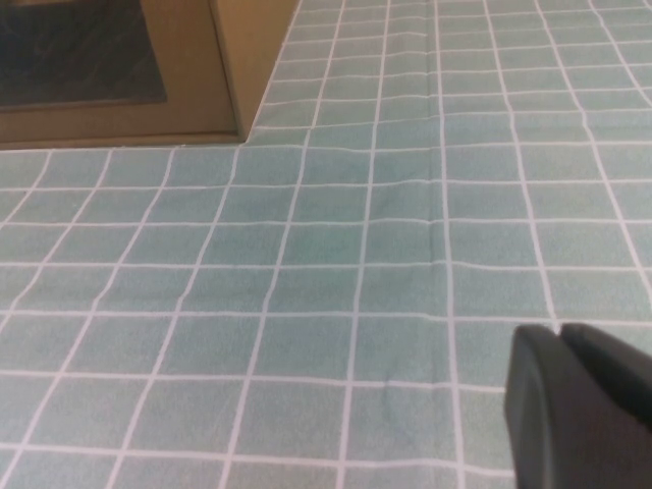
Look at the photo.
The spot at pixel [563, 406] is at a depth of 80 mm.
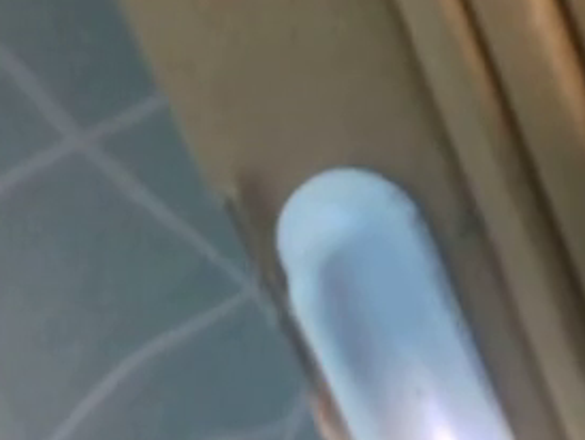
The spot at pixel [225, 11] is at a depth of 121 mm.
